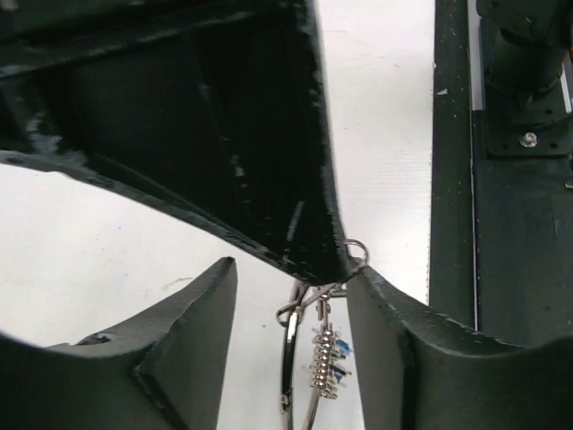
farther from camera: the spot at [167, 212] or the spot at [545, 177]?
the spot at [545, 177]

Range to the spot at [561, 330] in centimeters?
about 27.0 centimeters

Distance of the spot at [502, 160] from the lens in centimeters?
about 35.4 centimeters

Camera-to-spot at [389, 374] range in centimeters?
about 8.1 centimeters

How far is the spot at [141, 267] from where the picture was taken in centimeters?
about 40.2 centimeters

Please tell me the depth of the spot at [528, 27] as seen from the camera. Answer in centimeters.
about 30.3 centimeters

